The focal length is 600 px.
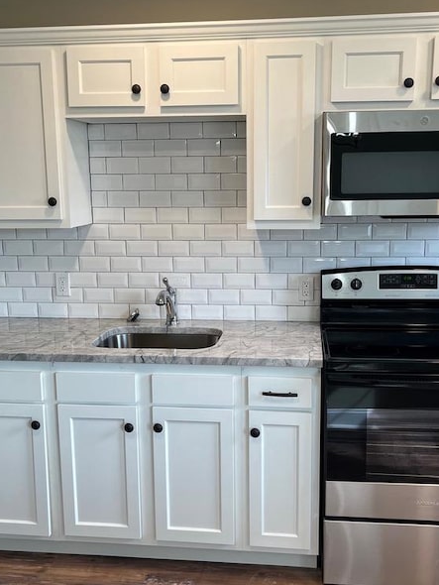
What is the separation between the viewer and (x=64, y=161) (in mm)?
2607

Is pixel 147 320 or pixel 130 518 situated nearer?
pixel 130 518

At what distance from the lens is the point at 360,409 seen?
226 centimetres

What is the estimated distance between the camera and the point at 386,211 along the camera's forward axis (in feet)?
7.82

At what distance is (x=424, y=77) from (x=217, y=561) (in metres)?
2.15

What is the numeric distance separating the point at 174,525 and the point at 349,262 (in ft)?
4.55

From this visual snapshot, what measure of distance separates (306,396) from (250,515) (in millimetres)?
550

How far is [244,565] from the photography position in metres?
2.53

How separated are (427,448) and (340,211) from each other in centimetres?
97

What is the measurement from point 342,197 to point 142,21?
4.11 ft

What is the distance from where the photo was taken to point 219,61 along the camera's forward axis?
243 centimetres

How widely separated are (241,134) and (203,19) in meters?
0.53

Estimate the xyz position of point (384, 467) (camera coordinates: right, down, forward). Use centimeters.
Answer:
(63, 66, 228)

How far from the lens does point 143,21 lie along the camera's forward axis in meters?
2.75

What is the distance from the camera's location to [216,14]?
8.89 feet

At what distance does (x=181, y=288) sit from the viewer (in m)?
2.93

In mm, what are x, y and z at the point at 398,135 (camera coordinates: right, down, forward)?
(697, -610, 2330)

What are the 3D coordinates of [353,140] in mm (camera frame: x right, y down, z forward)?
(522, -593, 2342)

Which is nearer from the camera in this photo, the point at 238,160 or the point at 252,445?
the point at 252,445

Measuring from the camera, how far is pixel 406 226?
2.74m

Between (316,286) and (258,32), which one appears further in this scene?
(316,286)
